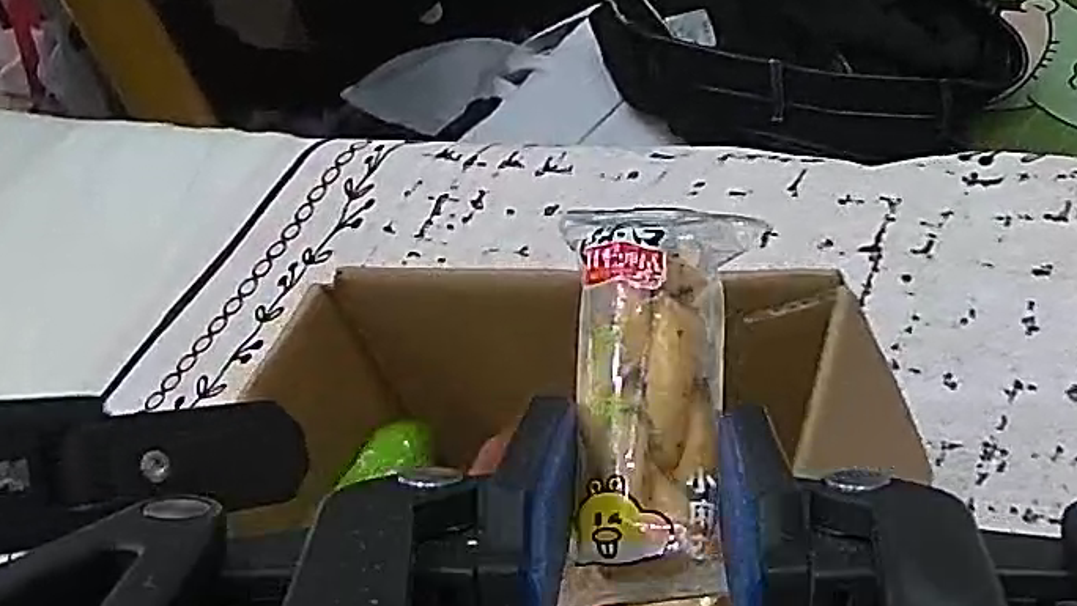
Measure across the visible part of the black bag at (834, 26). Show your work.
True span ≈ 41.2 cm
Opposite edges: (603, 2), (1025, 46)
Span in pixels = √((1025 - 603)² + (46 - 2)²) = 424 px
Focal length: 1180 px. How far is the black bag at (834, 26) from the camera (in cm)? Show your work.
Distance from the camera = focal length × true span / span in pixels = 1180 × 41.2 / 424 = 114.7 cm
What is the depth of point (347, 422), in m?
0.327
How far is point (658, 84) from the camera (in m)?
1.054
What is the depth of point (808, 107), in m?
1.028
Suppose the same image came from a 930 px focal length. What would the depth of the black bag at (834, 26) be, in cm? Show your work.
Distance from the camera = focal length × true span / span in pixels = 930 × 41.2 / 424 = 90.4 cm
